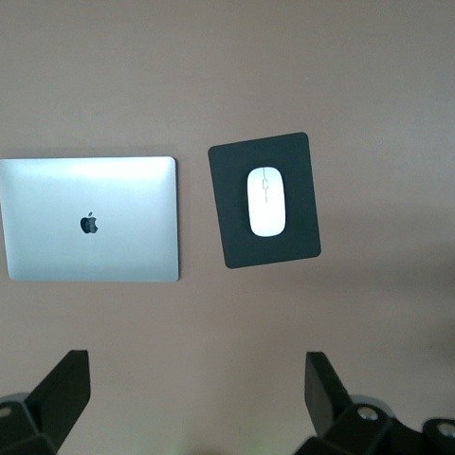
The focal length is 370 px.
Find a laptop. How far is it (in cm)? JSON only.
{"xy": [85, 218], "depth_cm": 62.4}
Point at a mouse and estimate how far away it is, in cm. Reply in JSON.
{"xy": [264, 180], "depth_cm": 58.4}
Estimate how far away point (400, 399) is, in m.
0.662
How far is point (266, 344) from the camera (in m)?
0.656
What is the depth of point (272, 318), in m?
0.648
